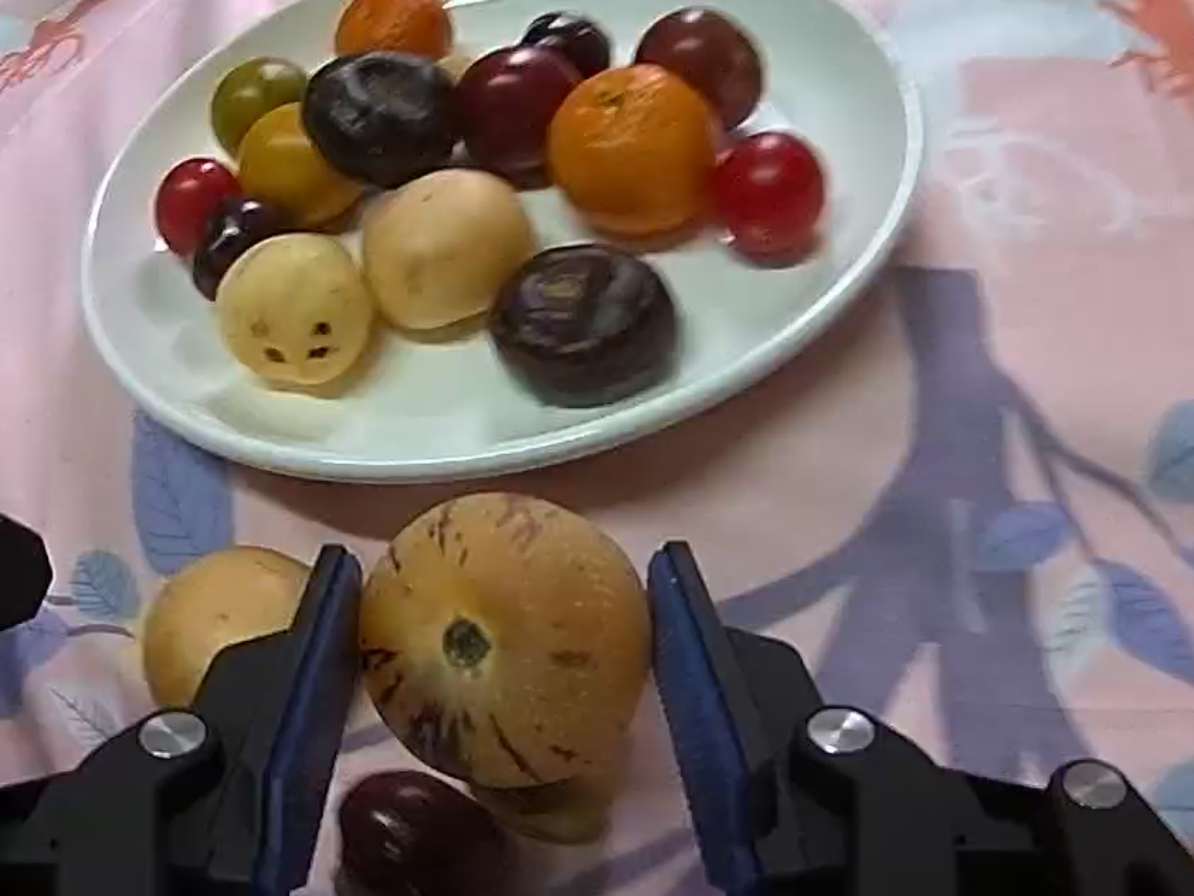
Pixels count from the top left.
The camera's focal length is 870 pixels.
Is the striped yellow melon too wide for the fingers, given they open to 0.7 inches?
yes
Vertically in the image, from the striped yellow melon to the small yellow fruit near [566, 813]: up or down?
down
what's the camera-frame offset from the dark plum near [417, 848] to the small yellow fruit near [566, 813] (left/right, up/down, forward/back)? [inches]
right 1 inch, then up 0 inches, then forward 0 inches
